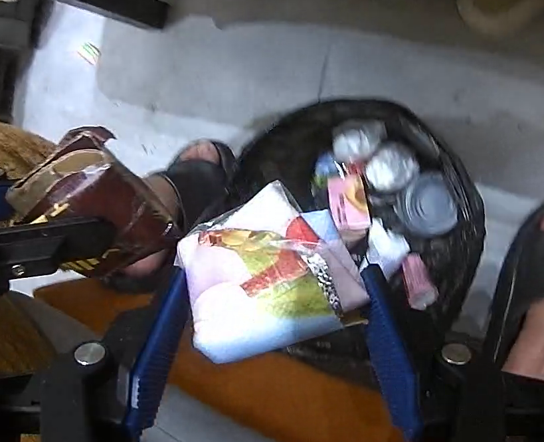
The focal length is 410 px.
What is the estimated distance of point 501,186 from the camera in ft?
1.364

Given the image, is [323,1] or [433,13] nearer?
[433,13]

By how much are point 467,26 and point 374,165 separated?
205 millimetres

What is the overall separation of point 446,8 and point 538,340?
378mm

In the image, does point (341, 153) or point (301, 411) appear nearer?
point (301, 411)

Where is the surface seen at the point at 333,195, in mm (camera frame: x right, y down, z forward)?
(69, -28, 462)

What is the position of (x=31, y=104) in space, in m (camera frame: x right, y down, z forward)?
(-0.593, -0.273, 0.848)

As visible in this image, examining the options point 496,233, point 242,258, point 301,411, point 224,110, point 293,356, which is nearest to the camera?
point 242,258

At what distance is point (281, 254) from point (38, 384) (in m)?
0.070

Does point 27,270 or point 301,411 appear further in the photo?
point 301,411

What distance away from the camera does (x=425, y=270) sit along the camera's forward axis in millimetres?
423

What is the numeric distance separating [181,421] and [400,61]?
0.439 metres

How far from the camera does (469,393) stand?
0.065 meters

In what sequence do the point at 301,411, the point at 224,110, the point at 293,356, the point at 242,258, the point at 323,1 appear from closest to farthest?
1. the point at 242,258
2. the point at 301,411
3. the point at 293,356
4. the point at 323,1
5. the point at 224,110

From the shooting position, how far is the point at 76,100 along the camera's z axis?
2.471 feet

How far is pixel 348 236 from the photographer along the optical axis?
0.461 meters

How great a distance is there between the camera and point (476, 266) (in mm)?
314

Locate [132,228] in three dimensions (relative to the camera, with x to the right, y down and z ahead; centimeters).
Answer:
(-5.4, 0.4, 15.4)

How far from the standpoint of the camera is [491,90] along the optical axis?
40.2 centimetres

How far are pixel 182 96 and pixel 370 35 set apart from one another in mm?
308

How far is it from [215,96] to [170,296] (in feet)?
1.715

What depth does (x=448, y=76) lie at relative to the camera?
1.391ft

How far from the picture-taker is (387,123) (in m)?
0.374
